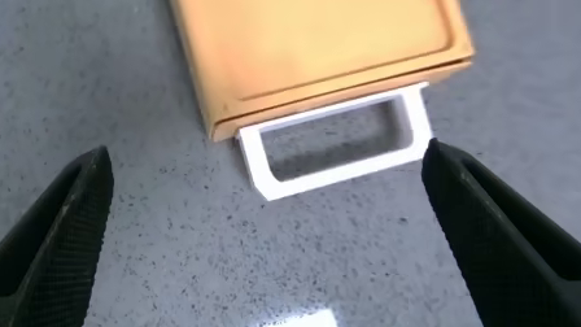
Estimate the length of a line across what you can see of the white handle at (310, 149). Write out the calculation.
Real size: about 14.7 cm
Edges: (247, 166), (428, 119)
Size in the image = sqrt((428 - 247)^2 + (166 - 119)^2) = 187 px
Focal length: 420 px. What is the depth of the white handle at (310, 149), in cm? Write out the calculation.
Distance = focal length * real size / size in the image = 420 * 14.7 / 187 = 33.0 cm
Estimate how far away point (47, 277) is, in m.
0.078
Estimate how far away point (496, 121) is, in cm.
37.7
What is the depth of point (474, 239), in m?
0.094
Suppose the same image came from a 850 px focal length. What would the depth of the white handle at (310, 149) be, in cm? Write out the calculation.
Distance = focal length * real size / size in the image = 850 * 14.7 / 187 = 66.8 cm
